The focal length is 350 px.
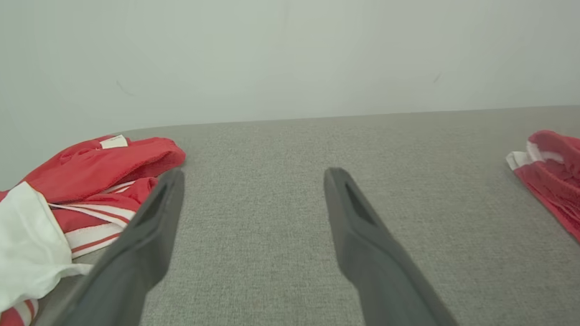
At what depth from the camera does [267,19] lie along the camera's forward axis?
596mm

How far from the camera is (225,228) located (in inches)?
11.25

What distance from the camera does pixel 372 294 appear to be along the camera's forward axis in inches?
3.21

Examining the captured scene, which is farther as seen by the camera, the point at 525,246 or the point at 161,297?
the point at 525,246

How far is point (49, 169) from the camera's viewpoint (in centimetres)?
35.5

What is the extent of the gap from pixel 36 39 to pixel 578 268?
2.611 ft

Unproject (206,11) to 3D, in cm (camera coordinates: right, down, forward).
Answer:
(-14.3, -26.1, 58.3)

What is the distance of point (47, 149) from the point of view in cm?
67.3

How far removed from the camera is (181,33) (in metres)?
0.595

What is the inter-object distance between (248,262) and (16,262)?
162 mm

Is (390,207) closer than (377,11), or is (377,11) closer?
(390,207)

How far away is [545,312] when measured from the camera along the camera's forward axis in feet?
0.736

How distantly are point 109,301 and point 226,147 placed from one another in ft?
1.179

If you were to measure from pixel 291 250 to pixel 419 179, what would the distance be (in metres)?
0.148

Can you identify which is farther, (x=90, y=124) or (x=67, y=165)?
(x=90, y=124)

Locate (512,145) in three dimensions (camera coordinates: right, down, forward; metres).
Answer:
(0.237, -0.018, 0.393)

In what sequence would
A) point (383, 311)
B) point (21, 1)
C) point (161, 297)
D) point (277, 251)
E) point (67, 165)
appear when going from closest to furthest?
point (383, 311)
point (161, 297)
point (277, 251)
point (67, 165)
point (21, 1)

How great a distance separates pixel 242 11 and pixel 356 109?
0.895 feet

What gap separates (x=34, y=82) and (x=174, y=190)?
0.713 metres

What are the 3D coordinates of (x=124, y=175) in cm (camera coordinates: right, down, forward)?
(-16.3, 1.2, 32.5)

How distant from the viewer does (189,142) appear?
0.437m

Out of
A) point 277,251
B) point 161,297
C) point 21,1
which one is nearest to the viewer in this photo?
point 161,297

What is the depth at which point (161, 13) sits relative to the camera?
580 mm
